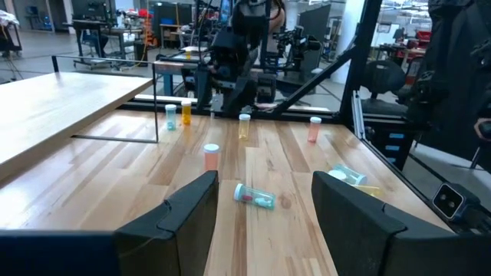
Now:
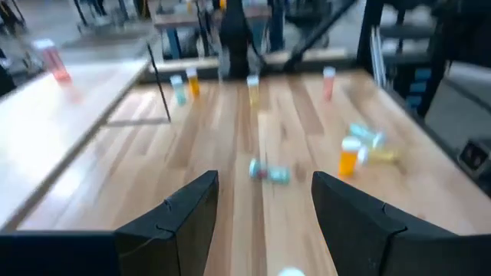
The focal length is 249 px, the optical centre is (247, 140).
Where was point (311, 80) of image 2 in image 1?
[297, 128]
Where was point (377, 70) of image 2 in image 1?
[358, 126]
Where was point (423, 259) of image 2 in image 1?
on the gripper
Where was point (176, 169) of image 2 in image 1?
[158, 185]
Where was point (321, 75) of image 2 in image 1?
[306, 124]
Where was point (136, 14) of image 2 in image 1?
[133, 60]
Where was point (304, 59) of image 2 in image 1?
[292, 109]
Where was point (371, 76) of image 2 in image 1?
[352, 132]
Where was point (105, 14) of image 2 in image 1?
[104, 56]
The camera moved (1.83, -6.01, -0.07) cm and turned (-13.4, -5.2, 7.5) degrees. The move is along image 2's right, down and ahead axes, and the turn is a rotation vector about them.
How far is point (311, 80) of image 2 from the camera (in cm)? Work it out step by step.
In image 1: (297, 128)
Lens distortion: small
Corrected for the turn = (297, 128) rotated by (13.4, 5.2, -7.5) degrees = (318, 58)
Parallax in y = 58 - 80 = -22 px
Pixels from centre = 58 - 140 = -82 px
Depth = (focal length * move down - pixels from centre * move ahead) / parallax = (249 * (-6.01) - (-82) * (-0.07)) / (-22) = (-1496.49 - 5.74) / (-22) = -1502.23 / (-22) = 68.3 cm
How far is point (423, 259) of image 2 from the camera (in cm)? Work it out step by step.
In image 1: it moves with the camera, so can't triangulate
Depth ~ 5.0 cm
